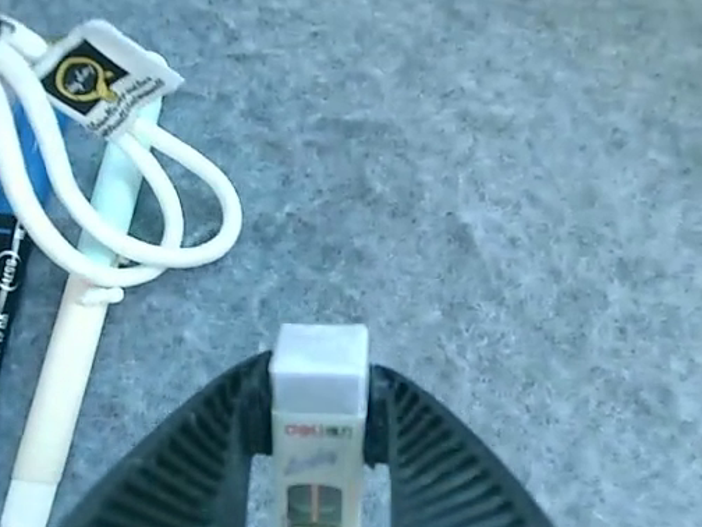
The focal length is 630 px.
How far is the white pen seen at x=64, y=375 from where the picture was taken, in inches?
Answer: The depth is 6.8 inches.
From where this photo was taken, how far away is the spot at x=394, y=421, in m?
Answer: 0.111 metres.
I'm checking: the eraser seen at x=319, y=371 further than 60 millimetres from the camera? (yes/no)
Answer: yes
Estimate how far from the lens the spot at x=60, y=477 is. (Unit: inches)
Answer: Around 6.8 inches.
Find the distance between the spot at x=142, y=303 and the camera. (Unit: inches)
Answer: It's 7.3 inches away.
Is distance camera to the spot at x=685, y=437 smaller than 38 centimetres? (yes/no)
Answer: yes
